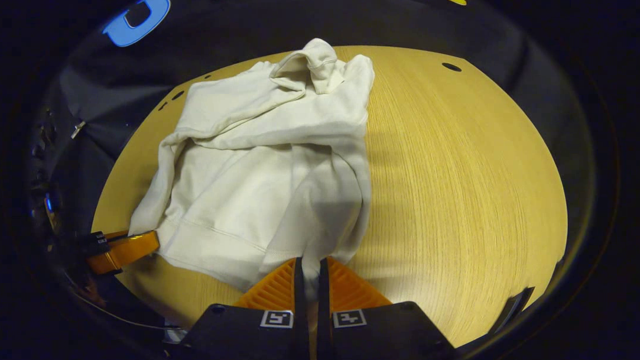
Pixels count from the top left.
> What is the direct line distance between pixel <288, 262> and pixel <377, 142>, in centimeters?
Close to 17.1 cm.
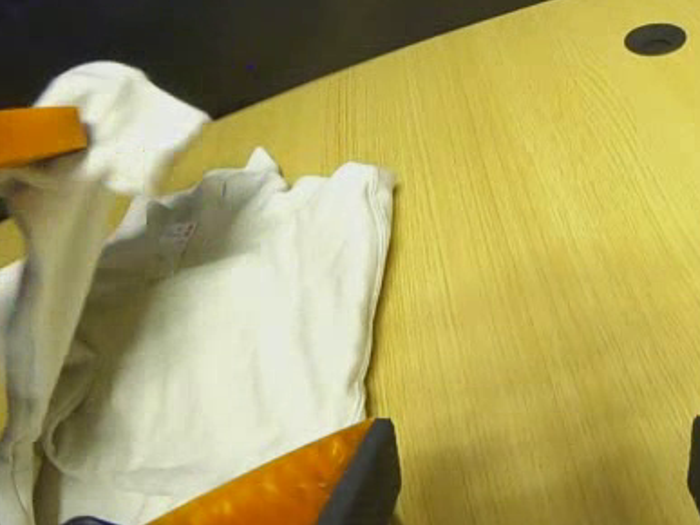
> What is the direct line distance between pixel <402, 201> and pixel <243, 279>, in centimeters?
Close to 12.8 cm.
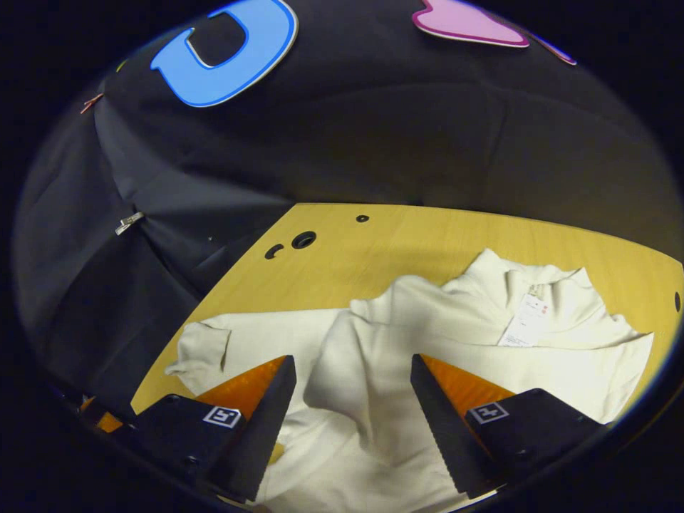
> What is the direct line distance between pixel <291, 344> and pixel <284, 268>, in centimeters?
Close to 16.0 cm.
